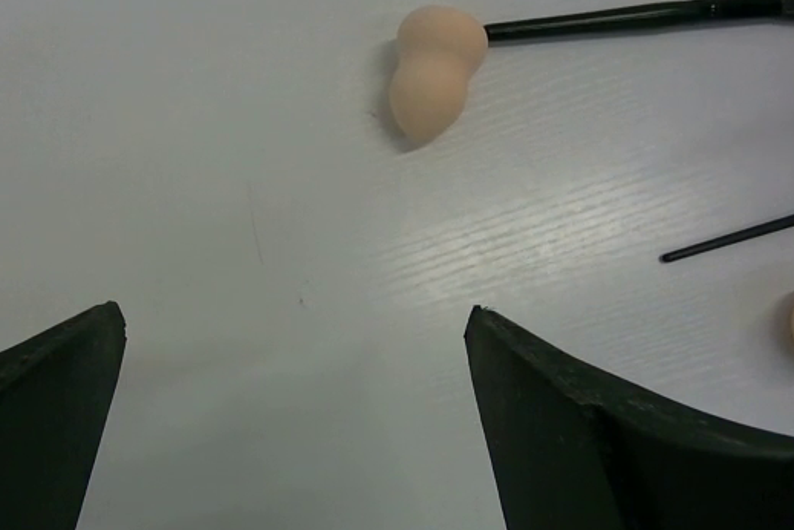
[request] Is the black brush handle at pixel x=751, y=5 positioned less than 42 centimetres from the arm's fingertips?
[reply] yes
